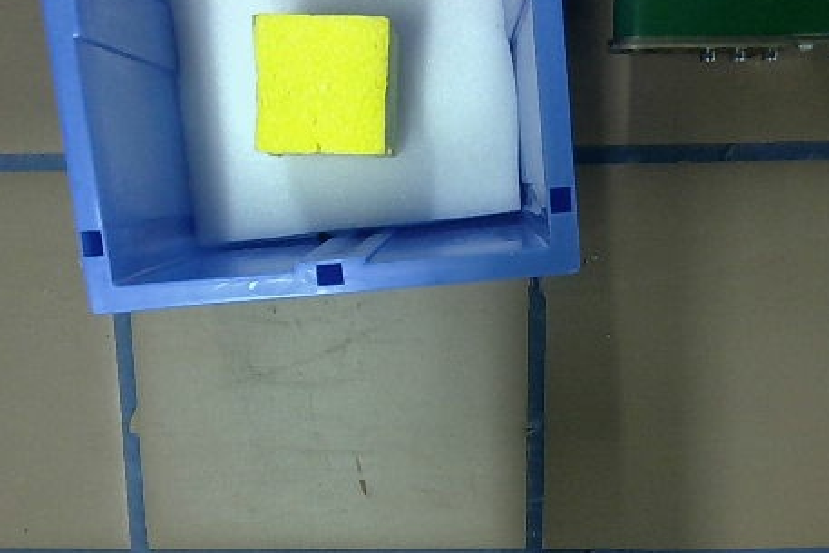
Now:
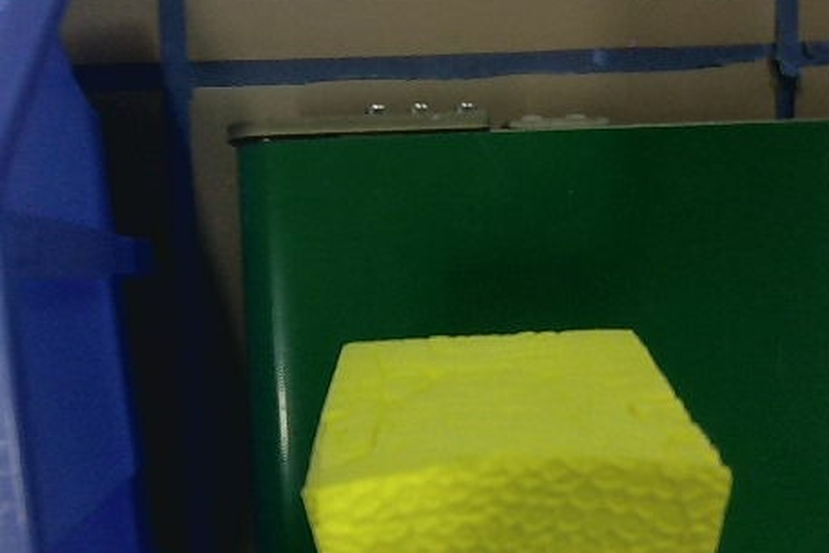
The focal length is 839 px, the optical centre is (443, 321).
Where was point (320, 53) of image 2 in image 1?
out of view
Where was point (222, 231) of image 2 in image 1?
out of view
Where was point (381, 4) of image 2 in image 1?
out of view
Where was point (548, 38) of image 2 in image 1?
out of view
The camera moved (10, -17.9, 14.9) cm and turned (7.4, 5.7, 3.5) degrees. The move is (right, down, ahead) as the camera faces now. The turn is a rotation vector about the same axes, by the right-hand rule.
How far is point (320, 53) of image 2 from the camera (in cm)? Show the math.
Same point in image 1: out of view, so can't triangulate
Estimated depth ≈ 32.5 cm
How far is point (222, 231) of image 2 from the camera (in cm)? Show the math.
Same point in image 1: out of view, so can't triangulate
Estimated depth ≈ 32.8 cm
